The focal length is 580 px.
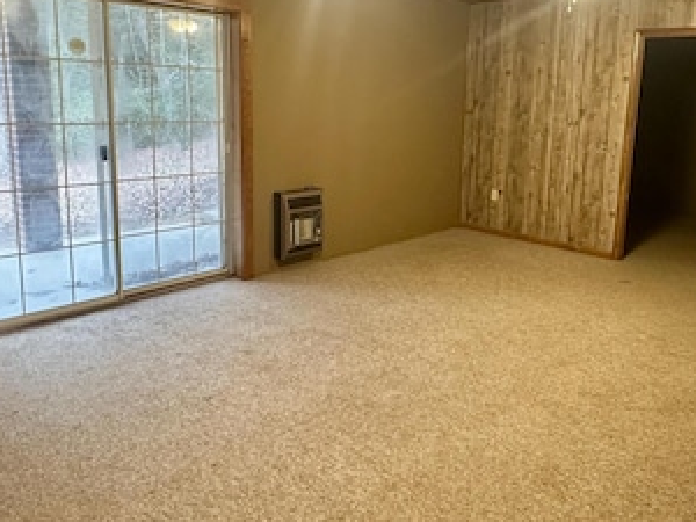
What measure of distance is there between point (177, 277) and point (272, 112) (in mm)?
1357

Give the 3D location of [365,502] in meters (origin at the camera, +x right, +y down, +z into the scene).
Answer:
(0.07, 0.81, 2.10)

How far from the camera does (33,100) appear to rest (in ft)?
10.9

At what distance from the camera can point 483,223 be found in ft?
19.7

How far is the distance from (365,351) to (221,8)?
243cm

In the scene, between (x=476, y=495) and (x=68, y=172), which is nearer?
(x=476, y=495)

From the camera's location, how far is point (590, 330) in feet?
11.5

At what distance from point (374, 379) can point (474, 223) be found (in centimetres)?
353

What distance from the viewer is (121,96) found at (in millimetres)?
3651

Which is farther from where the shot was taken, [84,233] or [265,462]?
[84,233]

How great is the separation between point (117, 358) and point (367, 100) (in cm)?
287

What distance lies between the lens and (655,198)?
285 inches

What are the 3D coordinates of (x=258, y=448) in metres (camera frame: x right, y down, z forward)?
(-0.33, 0.72, 2.40)

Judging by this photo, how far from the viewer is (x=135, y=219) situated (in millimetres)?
3940

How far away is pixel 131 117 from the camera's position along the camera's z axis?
147 inches

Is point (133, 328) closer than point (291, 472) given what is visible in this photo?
No

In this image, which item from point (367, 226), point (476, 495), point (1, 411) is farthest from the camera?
point (367, 226)

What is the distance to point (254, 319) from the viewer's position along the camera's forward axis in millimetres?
3684

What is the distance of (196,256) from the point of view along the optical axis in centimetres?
434

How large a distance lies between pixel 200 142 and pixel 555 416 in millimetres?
2898

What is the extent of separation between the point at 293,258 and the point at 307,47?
1638 millimetres

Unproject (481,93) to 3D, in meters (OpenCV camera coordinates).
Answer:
(1.37, -1.71, 5.69)

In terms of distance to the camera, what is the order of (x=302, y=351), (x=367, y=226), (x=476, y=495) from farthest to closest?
(x=367, y=226) → (x=302, y=351) → (x=476, y=495)
